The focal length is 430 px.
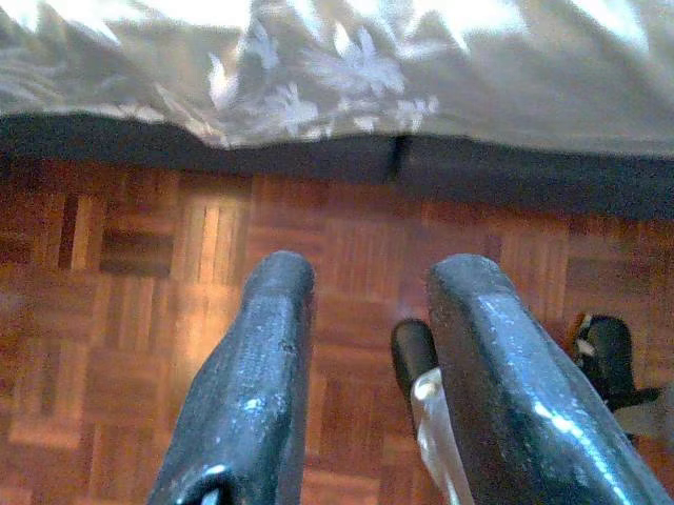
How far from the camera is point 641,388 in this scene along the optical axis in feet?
2.19

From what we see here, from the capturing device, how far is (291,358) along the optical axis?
6.4 centimetres

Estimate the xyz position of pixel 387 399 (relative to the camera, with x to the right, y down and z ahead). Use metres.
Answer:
(0.077, 0.250, 0.711)

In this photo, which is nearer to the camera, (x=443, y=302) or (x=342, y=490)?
(x=443, y=302)

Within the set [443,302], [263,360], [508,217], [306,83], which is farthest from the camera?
[508,217]

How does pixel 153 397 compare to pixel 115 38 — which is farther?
pixel 153 397

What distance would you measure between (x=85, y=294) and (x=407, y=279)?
60.1 cm

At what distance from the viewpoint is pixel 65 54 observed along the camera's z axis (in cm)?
33.1

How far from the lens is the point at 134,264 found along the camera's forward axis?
79.3 centimetres

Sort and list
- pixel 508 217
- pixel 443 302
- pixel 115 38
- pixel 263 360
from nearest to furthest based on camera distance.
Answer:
pixel 263 360, pixel 443 302, pixel 115 38, pixel 508 217

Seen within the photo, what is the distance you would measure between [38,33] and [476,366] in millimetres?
382

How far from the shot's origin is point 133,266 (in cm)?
79.3

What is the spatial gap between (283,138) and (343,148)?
73 millimetres

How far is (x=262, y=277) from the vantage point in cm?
8.5

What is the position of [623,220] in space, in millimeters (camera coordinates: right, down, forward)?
(452, -46, 680)

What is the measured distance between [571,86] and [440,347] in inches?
12.13

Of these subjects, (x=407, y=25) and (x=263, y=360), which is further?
(x=407, y=25)

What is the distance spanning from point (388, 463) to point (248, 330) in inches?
28.73

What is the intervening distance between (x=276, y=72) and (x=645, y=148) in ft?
1.09

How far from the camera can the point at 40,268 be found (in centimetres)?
82.5

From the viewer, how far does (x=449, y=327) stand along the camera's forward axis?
0.09 meters

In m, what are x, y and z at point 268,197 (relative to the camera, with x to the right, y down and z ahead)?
(-0.130, -0.093, 0.765)

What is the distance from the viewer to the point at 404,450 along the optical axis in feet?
2.30
